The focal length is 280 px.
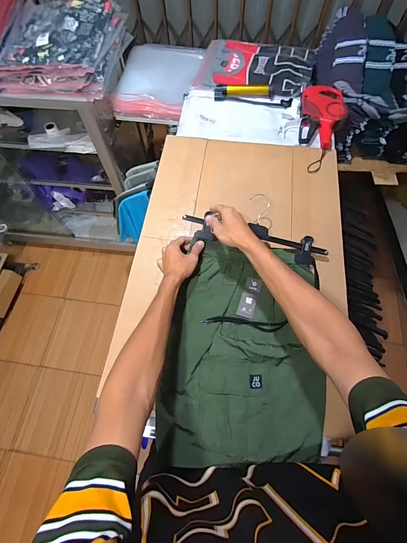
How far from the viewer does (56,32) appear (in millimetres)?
813

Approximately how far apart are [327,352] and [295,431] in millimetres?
215

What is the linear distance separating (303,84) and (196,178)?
0.508 meters

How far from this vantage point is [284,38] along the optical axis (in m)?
1.628

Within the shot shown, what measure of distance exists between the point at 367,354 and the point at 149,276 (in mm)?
461

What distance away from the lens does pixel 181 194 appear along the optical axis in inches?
29.50

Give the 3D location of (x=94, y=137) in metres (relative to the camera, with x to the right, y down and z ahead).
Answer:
(-0.378, -0.464, 0.957)

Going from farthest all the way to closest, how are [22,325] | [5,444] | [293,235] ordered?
[22,325]
[5,444]
[293,235]

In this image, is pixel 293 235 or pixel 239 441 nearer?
pixel 239 441

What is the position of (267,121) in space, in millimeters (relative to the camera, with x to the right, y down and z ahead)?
(200, -467, 865)

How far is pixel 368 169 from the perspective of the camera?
2.975 ft

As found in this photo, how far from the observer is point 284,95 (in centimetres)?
89.1

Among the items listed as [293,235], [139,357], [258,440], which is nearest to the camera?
[139,357]

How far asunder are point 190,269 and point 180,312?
0.325ft

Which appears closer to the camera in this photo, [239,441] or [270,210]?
[239,441]

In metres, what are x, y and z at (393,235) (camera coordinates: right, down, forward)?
(1.159, -0.219, 1.691)

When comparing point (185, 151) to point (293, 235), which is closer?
point (293, 235)

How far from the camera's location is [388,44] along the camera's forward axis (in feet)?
3.036

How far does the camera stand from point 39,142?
109.8 cm

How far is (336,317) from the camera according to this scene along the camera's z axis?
406 mm

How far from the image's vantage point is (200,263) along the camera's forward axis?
655 mm

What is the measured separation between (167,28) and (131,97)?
1.145 m

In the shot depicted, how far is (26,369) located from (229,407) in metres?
1.394
